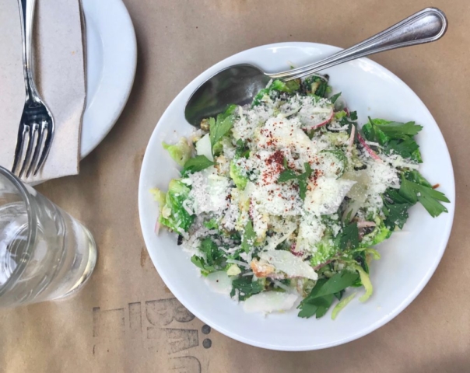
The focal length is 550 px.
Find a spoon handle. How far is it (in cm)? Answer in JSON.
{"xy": [381, 42], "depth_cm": 38.8}
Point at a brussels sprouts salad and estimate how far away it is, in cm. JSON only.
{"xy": [294, 196], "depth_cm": 37.9}
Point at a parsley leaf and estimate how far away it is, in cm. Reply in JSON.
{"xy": [325, 294], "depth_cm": 38.8}
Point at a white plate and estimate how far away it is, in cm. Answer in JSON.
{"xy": [395, 252], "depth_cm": 40.0}
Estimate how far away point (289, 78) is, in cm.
41.4
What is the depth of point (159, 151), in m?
0.42
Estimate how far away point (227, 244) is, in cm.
40.9
